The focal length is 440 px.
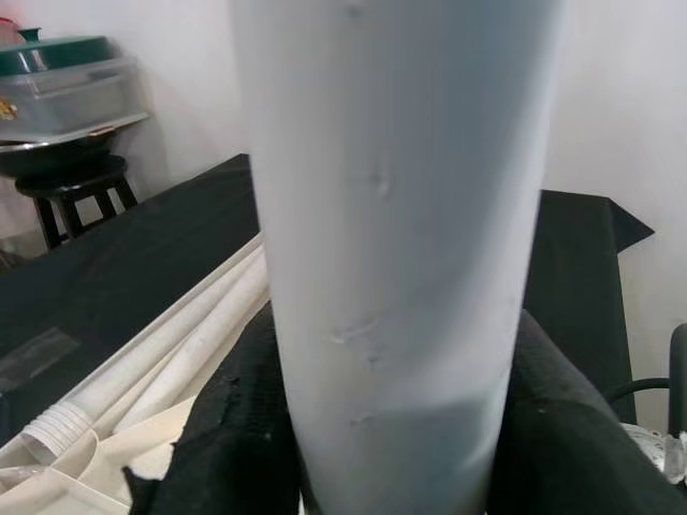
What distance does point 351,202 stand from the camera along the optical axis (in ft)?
0.173

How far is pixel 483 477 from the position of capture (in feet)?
0.204

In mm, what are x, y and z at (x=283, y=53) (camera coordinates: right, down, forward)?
(-7, -23, 49)

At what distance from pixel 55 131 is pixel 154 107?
0.198 meters

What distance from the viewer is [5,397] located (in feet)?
1.255

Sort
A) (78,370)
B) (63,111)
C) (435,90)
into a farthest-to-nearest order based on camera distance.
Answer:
(63,111) > (78,370) > (435,90)

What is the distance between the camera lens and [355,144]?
5.0cm

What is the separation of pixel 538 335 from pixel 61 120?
3.315ft

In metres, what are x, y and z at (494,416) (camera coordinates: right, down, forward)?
(0.021, 0.022, 0.060)

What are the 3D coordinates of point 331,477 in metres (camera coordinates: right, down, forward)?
(-0.002, 0.031, 0.061)

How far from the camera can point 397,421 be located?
5.6cm

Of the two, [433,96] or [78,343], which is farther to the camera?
[78,343]

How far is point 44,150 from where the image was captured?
830 millimetres

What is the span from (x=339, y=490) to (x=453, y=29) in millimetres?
61

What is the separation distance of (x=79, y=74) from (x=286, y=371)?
3.318 feet

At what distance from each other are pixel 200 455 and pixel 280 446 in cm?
1.1

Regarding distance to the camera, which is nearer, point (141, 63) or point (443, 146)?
point (443, 146)

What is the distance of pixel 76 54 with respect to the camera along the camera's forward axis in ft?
2.717

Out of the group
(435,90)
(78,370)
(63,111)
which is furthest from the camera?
(63,111)

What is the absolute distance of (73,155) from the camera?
2.833ft

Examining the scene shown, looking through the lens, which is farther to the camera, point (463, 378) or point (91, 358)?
point (91, 358)

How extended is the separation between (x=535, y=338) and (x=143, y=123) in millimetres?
1081

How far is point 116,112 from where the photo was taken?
922 mm
